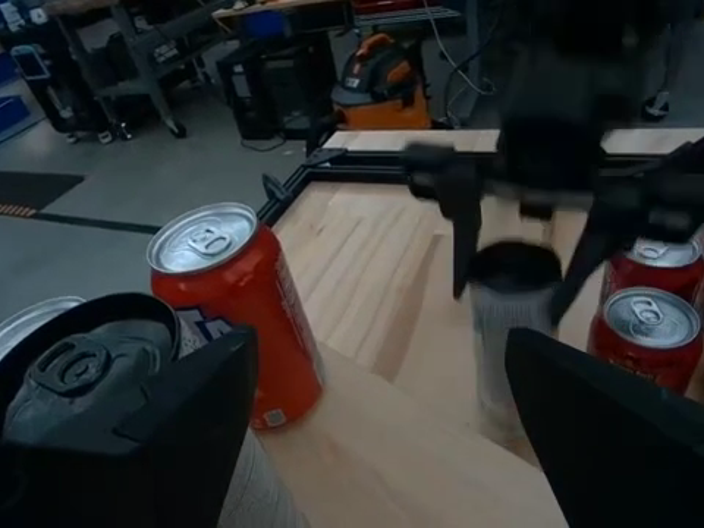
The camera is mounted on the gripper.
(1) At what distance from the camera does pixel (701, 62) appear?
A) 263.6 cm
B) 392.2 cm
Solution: A
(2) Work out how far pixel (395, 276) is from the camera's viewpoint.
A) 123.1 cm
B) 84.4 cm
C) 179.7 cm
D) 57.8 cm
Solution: D
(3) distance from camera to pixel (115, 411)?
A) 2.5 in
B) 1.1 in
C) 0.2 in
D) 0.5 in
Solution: A
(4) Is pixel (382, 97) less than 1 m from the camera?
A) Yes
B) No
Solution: B
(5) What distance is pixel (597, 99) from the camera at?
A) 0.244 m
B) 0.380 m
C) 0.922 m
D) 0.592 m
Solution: A
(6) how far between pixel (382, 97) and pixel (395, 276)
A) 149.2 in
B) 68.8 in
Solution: B
